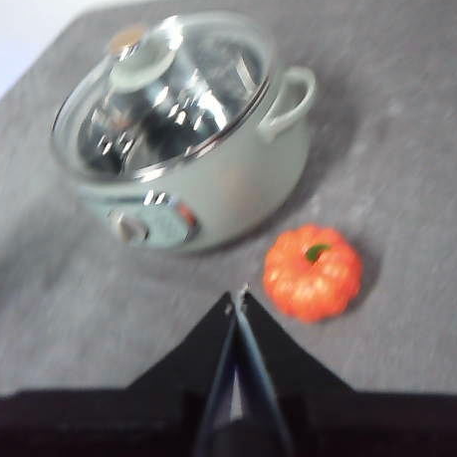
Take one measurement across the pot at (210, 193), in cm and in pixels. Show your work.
Real span ≈ 22.7 cm
Edges: (109, 226), (267, 38)
Apparent span = √((267 − 109)² + (226 − 38)²) = 246 px
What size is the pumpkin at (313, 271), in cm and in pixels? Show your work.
Real span ≈ 8.1 cm
Edges: (281, 312), (342, 236)
Apparent span = √((342 − 281)² + (312 − 236)²) = 97 px
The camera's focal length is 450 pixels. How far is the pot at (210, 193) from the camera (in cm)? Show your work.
Distance from the camera = focal length × real span ÷ apparent span = 450 × 22.7 ÷ 246 = 41.5 cm
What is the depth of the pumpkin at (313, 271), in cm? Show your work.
Distance from the camera = focal length × real span ÷ apparent span = 450 × 8.1 ÷ 97 = 37.6 cm
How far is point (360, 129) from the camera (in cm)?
49.7
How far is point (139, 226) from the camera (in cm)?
40.7
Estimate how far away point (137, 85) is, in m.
0.404
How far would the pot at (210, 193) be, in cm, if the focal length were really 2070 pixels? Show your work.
Distance from the camera = focal length × real span ÷ apparent span = 2070 × 22.7 ÷ 246 = 191.0 cm
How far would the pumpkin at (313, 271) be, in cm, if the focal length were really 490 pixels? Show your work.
Distance from the camera = focal length × real span ÷ apparent span = 490 × 8.1 ÷ 97 = 40.9 cm
